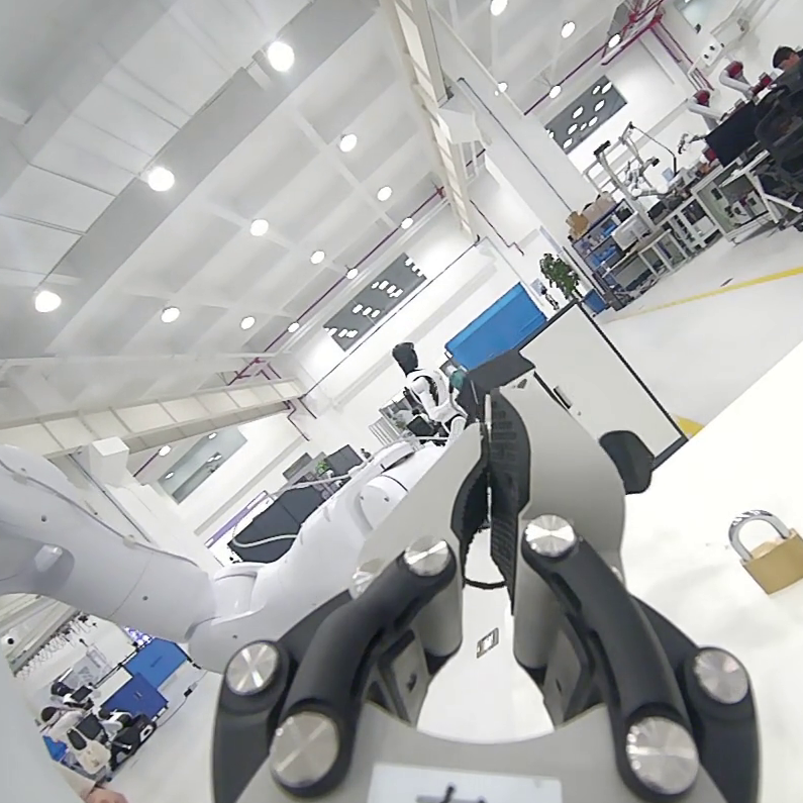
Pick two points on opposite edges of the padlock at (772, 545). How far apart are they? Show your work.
Real size ≈ 4.4 cm
Edge pixels: (745, 569), (792, 529)
Apparent size = √((792 - 745)² + (569 - 529)²) = 62 px
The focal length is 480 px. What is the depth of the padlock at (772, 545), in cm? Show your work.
Depth = focal length · real size / apparent size = 480 · 4.4 / 62 = 34.1 cm
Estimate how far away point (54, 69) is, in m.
2.210
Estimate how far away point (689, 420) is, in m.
2.609
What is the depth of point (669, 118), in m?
5.894
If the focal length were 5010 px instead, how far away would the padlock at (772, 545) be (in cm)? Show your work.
Depth = focal length · real size / apparent size = 5010 · 4.4 / 62 = 355.5 cm
